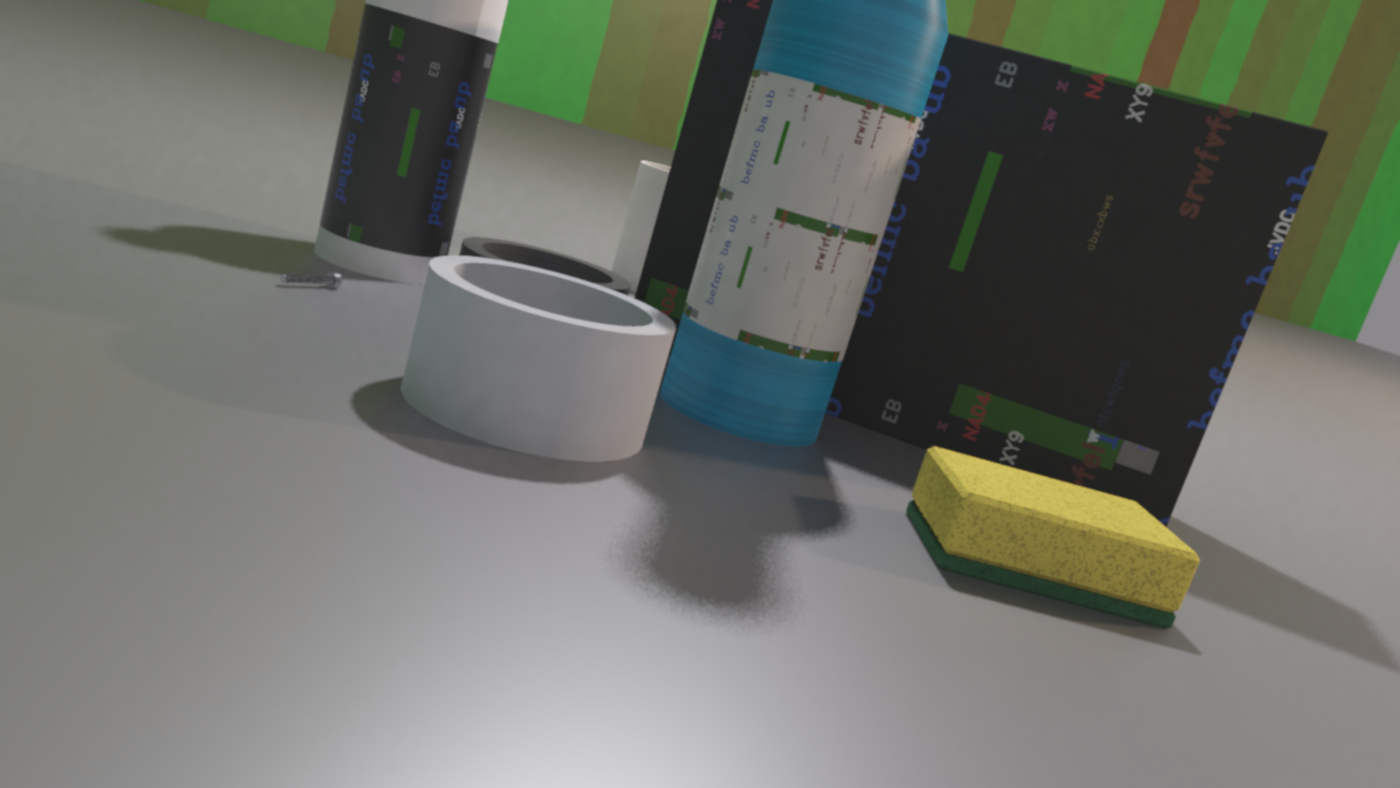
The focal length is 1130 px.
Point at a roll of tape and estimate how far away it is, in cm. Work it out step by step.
Pixel: (535, 359)
Endpoints: (414, 329), (656, 393)
Apparent span = sqrt((656 - 414)**2 + (393 - 329)**2) = 250 px
True span ~ 8.9 cm
Depth = focal length * true span / apparent span = 1130 * 8.9 / 250 = 40.2 cm
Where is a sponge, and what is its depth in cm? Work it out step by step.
Pixel: (1049, 538)
Endpoints: (912, 500), (1192, 577)
Apparent span = sqrt((1192 - 912)**2 + (577 - 500)**2) = 290 px
True span ~ 10.2 cm
Depth = focal length * true span / apparent span = 1130 * 10.2 / 290 = 39.7 cm
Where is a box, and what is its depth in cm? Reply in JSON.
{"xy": [1033, 259], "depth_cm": 53.7}
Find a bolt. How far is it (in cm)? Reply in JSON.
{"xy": [328, 280], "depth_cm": 53.1}
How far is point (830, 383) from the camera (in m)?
0.504
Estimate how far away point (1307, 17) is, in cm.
441.2
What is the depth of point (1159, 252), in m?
0.518
